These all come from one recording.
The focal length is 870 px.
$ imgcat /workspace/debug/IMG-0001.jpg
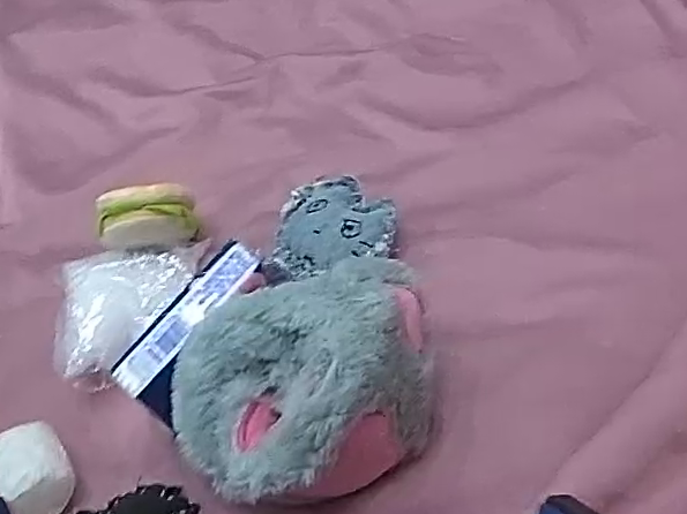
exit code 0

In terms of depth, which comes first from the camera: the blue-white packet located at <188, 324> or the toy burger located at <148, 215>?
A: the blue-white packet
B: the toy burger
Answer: A
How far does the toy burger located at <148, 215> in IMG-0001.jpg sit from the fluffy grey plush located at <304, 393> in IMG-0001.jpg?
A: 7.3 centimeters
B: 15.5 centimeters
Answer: B
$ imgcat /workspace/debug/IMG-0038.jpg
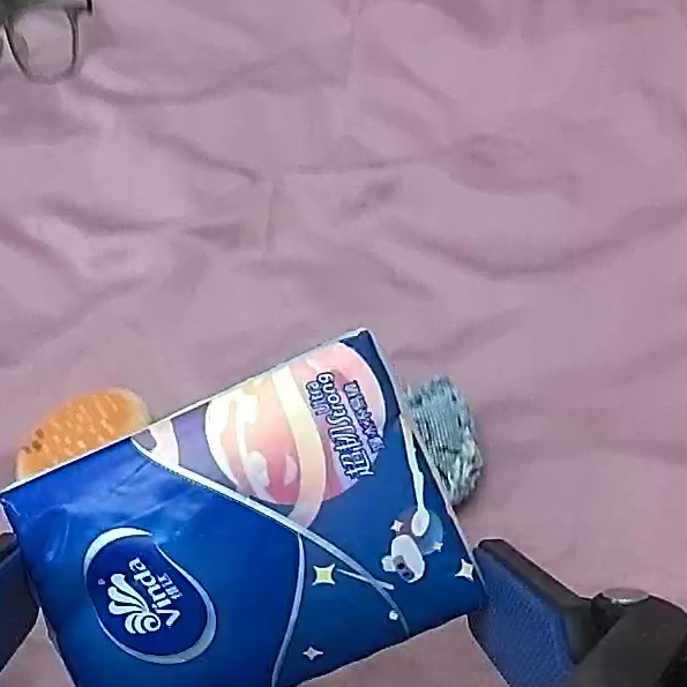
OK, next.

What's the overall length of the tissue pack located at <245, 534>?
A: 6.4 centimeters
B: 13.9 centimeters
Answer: A
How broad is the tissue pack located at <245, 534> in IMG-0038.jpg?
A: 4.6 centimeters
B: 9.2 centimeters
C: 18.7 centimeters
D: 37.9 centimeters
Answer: A
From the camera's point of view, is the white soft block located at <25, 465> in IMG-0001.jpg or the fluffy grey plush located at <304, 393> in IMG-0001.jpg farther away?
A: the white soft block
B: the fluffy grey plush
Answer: A
